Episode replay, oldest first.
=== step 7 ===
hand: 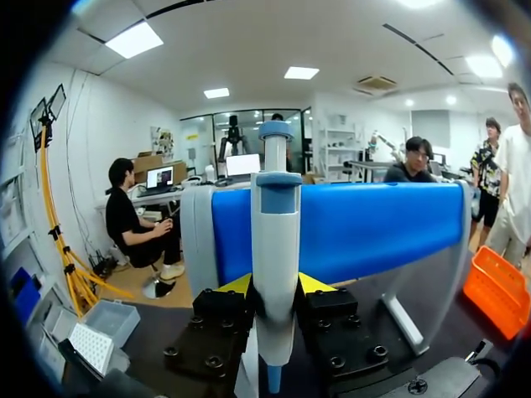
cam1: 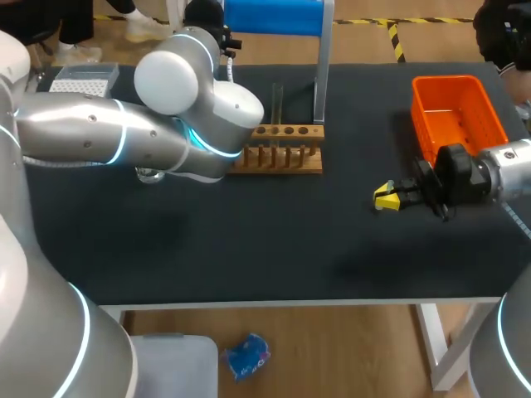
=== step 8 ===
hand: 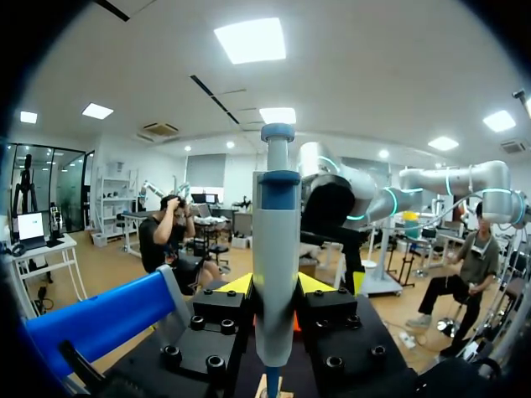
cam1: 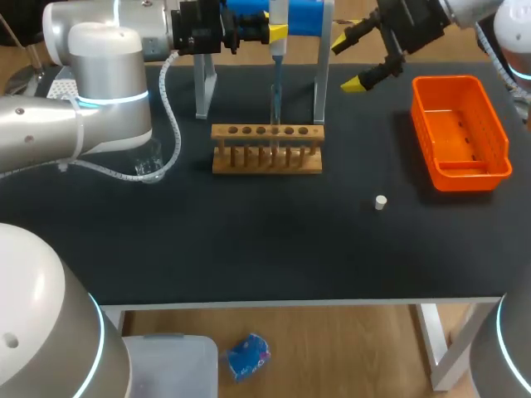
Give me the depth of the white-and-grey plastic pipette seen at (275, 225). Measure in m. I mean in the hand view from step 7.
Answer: 0.08 m
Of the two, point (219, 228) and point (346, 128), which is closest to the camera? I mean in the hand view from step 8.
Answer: point (219, 228)
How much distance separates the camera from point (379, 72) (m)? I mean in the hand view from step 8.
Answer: 1.32 m
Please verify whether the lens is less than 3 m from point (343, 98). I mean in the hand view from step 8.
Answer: yes
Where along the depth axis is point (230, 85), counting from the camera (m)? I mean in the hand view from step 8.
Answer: 2.02 m
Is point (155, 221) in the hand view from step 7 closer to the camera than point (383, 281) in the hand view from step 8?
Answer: no
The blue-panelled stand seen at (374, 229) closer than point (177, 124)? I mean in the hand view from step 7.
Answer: yes
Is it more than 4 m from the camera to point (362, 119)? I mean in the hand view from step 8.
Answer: no
